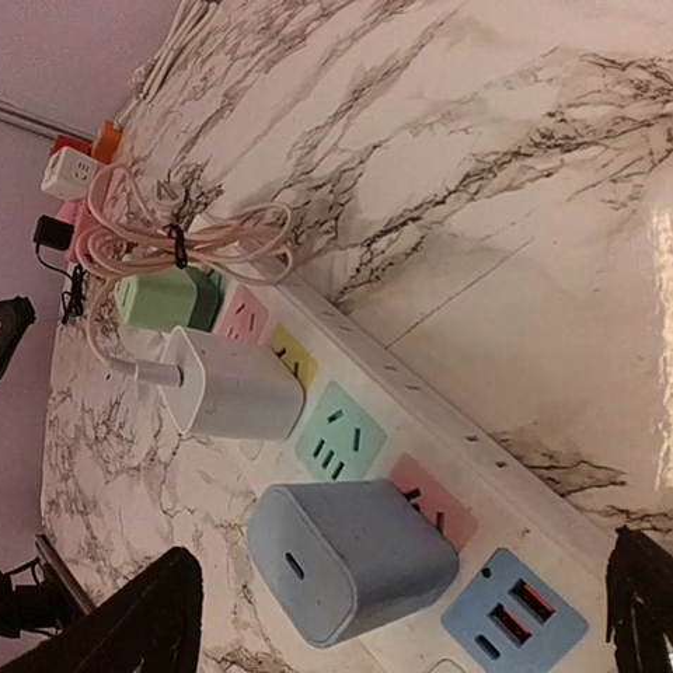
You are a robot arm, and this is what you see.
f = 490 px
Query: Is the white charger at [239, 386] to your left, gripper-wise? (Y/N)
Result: Y
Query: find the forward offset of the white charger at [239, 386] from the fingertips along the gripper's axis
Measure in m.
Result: 0.073 meters or so.
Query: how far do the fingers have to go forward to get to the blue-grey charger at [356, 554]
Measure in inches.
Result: Something like 0.5 inches.
